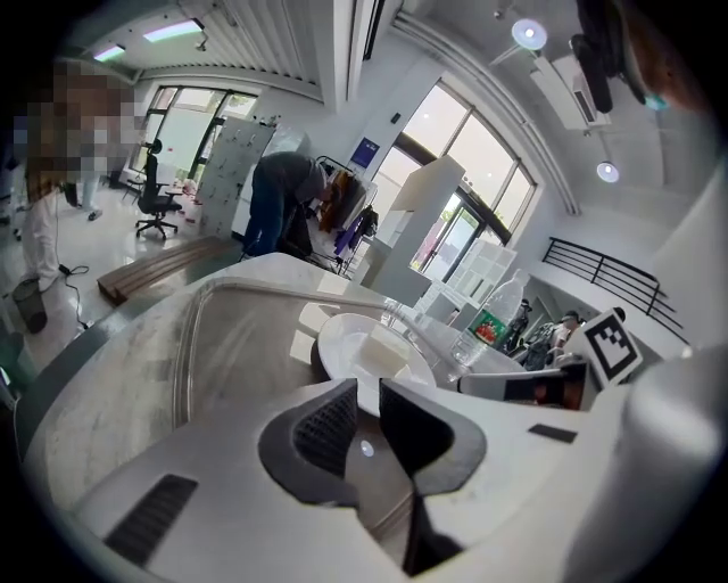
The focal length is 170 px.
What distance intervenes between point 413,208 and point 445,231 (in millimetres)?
2126

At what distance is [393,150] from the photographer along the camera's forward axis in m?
2.592

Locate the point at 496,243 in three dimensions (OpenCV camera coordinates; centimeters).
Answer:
(315.5, -119.3, 348.5)

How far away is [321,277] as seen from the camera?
350 mm

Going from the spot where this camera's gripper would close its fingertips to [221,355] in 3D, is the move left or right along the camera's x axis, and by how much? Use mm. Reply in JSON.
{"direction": "left", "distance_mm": 122}

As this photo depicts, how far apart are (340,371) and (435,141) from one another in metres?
4.015

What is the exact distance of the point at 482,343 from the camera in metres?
0.305

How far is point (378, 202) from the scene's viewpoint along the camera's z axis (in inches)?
116.34

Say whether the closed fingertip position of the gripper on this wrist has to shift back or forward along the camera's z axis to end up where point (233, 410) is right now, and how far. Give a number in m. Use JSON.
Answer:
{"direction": "back", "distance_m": 0.028}

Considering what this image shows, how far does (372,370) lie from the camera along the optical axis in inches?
7.44

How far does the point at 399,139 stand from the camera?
244.4 cm

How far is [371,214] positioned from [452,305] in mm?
2058

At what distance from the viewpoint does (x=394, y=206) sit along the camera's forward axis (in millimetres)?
2168

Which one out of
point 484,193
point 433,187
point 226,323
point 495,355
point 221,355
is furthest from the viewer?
point 484,193

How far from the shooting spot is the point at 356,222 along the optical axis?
2.457m

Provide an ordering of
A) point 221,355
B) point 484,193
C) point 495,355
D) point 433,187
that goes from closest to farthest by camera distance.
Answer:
point 221,355
point 495,355
point 433,187
point 484,193

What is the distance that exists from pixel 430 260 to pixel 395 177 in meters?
1.786

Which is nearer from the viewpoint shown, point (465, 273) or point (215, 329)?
point (215, 329)

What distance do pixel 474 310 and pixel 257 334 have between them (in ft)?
9.885

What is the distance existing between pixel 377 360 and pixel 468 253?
3630 mm

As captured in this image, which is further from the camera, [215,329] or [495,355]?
[495,355]

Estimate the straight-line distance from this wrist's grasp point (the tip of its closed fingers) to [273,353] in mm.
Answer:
97

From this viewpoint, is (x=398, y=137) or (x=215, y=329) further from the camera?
(x=398, y=137)

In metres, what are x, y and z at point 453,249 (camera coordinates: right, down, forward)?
(1.875, -0.913, 3.402)

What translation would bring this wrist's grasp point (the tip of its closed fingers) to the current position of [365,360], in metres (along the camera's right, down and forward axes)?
(-0.008, 0.028, 0.088)

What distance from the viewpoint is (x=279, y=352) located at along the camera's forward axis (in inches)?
5.71

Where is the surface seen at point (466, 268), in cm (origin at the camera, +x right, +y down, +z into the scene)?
(195.0, -46.8, 302.4)
